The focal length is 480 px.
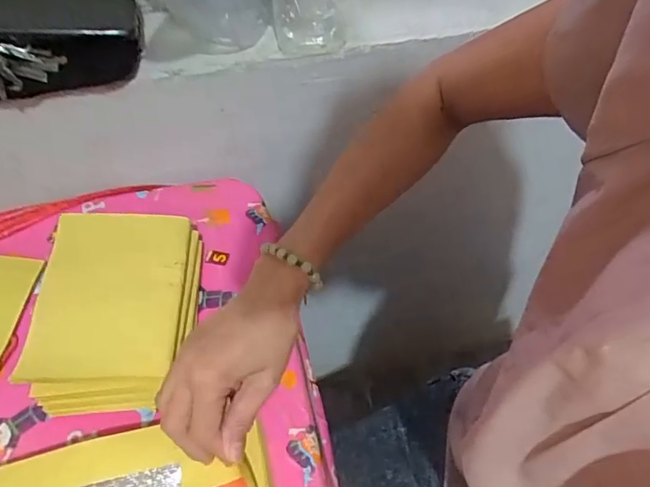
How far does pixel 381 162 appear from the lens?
0.375 m

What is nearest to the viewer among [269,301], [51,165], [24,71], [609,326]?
[609,326]

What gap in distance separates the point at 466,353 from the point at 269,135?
892 mm

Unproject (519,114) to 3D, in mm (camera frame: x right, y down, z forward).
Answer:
(145, -96, 360)

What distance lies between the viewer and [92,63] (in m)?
0.448

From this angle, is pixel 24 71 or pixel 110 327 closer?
pixel 110 327

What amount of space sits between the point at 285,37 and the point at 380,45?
96 mm

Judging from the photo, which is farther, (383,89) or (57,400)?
(383,89)

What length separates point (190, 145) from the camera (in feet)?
1.746

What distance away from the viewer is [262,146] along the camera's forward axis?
0.550 metres

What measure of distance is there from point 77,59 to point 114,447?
34.1cm

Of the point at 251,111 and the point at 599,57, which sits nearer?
the point at 599,57

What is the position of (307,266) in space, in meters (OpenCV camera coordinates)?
(-0.013, 0.017, 0.347)

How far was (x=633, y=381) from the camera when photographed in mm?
211

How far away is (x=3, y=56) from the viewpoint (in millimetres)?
429

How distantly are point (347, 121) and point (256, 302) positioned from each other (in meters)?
0.278

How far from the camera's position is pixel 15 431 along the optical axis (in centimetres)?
39.8

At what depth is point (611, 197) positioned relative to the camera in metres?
0.254

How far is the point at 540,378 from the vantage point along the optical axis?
259 mm

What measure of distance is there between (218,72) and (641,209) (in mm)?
381

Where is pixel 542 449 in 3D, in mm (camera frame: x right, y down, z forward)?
(127, 120, 282)

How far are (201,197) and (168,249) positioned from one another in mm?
119

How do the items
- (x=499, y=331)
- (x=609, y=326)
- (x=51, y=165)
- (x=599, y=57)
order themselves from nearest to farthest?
(x=609, y=326) → (x=599, y=57) → (x=51, y=165) → (x=499, y=331)
